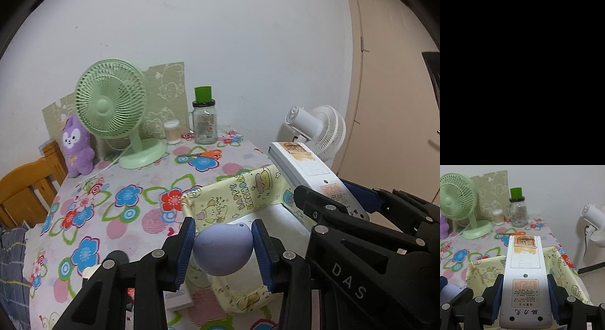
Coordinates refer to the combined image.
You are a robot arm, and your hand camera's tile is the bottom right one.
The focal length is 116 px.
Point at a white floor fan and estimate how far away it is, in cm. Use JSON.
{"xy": [602, 226], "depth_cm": 54.4}
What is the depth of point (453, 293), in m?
0.116
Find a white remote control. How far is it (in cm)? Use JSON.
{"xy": [524, 269], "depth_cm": 11.7}
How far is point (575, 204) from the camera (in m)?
0.660
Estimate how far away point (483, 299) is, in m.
0.077
